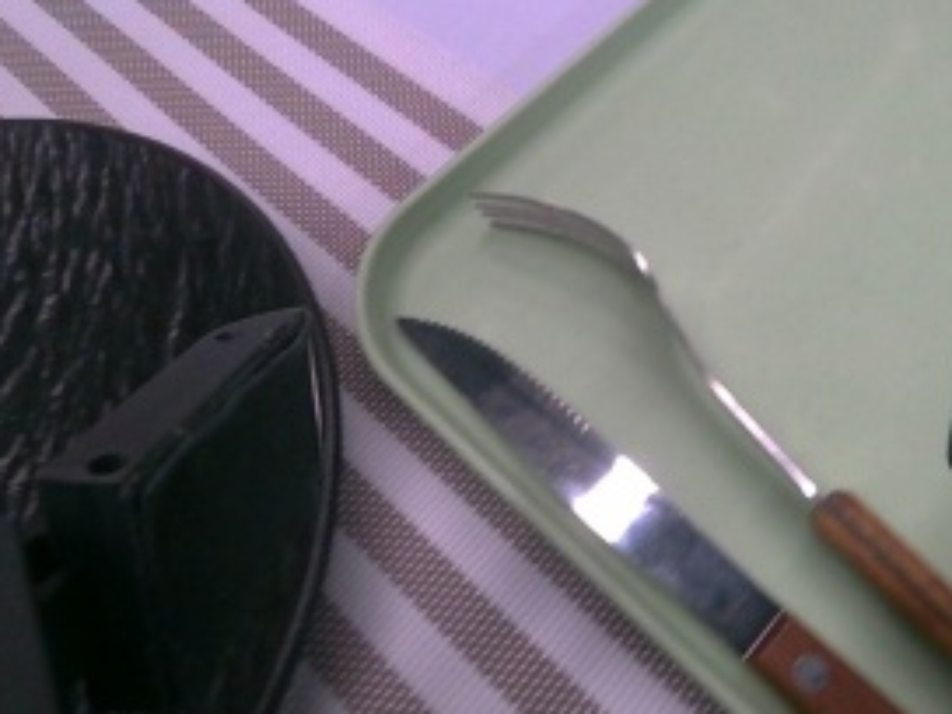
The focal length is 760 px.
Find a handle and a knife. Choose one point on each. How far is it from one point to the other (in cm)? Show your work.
Handle: pixel (848, 523), depth ≈ 14.5 cm
Knife: pixel (596, 477), depth ≈ 16.3 cm
Difference across the image ≈ 4.8 cm
Depth difference = 16.3 - 14.5 = 1.8 cm
Total distance = √(difference across the image² + depth difference²) = √(4.8² + 1.8²) = 5.1 cm
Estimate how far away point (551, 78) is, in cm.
20.7
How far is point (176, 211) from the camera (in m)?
0.19
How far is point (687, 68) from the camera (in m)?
0.22
